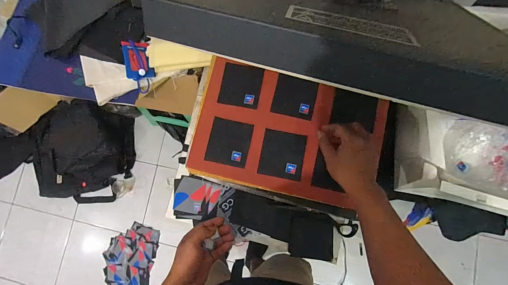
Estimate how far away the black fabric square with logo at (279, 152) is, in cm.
51.2
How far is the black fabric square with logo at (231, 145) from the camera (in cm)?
51.9
